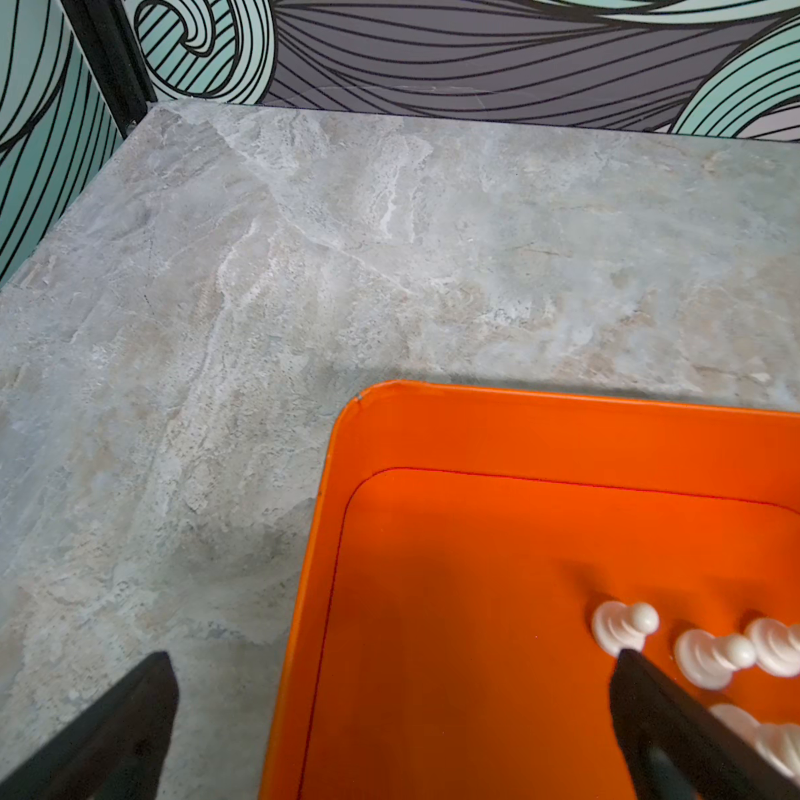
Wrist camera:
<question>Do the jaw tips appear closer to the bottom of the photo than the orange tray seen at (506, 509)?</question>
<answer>Yes.</answer>
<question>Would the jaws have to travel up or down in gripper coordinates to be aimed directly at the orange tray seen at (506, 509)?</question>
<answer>Down.</answer>
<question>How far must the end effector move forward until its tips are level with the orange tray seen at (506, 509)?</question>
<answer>7.5 centimetres.</answer>
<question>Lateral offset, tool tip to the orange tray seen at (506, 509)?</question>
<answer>4.5 centimetres right.</answer>
